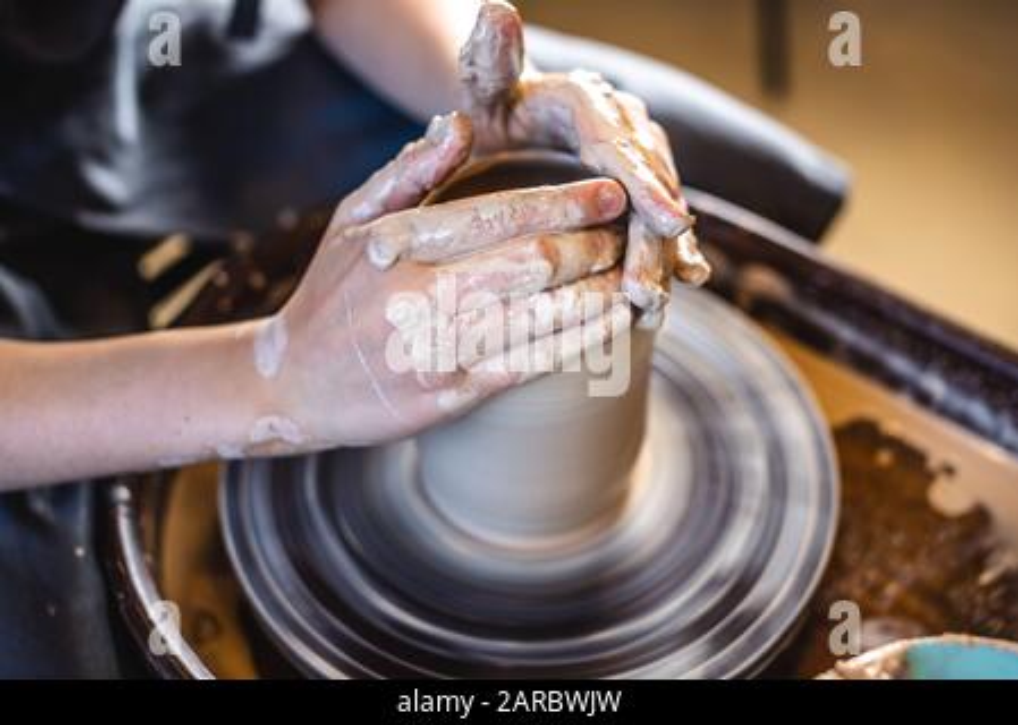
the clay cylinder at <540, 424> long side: 14.5 cm
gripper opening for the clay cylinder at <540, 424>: 8.4 cm
